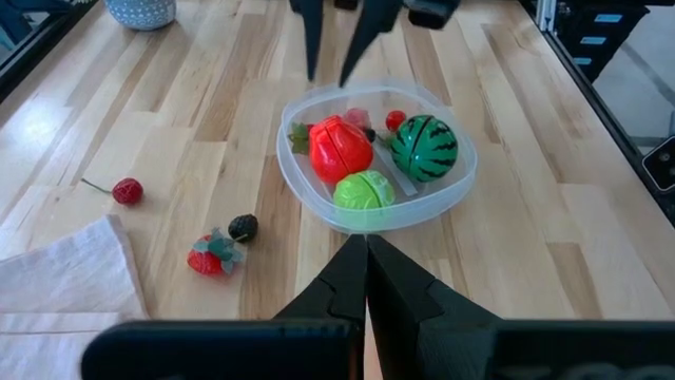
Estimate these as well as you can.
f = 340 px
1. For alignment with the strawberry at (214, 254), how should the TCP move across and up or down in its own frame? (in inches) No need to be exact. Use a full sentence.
To line the gripper up with the strawberry at (214, 254) in its own frame, it should move 4 inches left and 3 inches down.
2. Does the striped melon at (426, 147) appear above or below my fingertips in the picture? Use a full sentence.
The striped melon at (426, 147) appears above the fingertips in the picture.
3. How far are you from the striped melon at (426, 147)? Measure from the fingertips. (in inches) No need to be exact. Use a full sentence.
The gap between the jaw tips and the striped melon at (426, 147) is about 8 inches.
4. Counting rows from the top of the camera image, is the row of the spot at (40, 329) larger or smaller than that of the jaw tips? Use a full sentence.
The row number is larger for the spot at (40, 329).
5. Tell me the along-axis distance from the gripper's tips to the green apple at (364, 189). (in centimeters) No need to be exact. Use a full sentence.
The axial distance from the jaws to the green apple at (364, 189) is 17 centimeters.
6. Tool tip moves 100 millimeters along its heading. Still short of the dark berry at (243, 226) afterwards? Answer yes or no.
Yes.
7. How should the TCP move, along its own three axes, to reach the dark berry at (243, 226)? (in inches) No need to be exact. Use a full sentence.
In the end effector's own frame, reaching the dark berry at (243, 226) takes a move of 4 inches left, 3 inches down and 7 inches forward.
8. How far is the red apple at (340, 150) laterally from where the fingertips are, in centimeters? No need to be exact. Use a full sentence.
The side-to-side move that centers the gripper on the red apple at (340, 150) is 1 centimeter left.
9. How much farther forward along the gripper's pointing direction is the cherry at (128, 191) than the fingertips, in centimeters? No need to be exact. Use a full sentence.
In the gripper's forward direction, the gap from the tips to the cherry at (128, 191) measures 20 centimeters.
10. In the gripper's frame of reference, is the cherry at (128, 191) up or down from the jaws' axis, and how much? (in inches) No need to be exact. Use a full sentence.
For the arm to point straight at the cherry at (128, 191), its up/down shift in the gripper's own frame is 2 inches down.
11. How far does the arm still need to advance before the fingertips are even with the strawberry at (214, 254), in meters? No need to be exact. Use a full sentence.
The fingertips would draw even with the strawberry at (214, 254) after a forward move of 0.14 meters.
